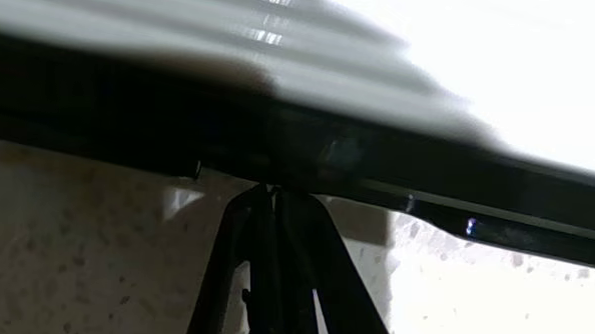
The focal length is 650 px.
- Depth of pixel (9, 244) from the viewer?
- About 15.1cm from the camera.
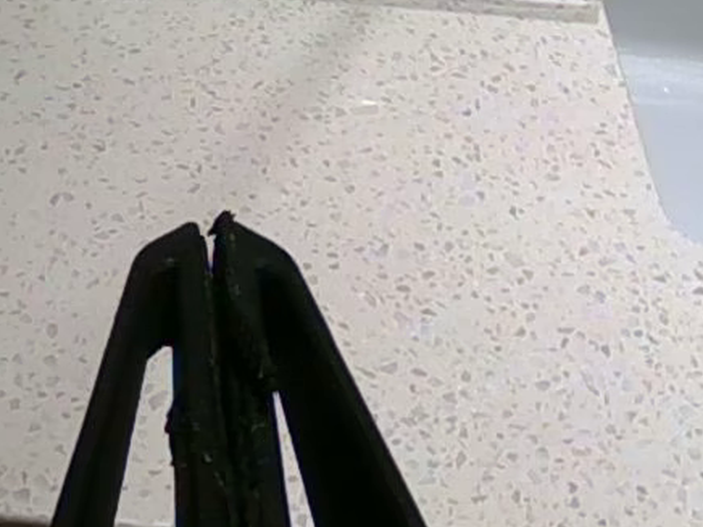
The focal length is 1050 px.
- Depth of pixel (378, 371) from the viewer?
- About 34.4cm from the camera.
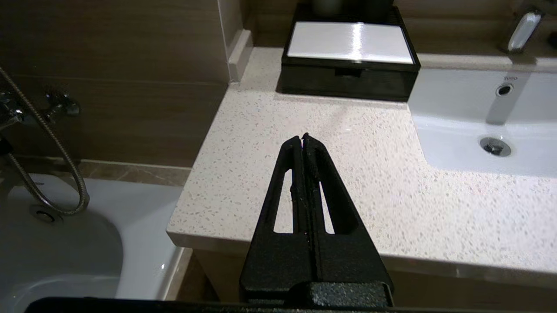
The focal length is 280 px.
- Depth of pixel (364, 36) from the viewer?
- About 50.5cm from the camera.
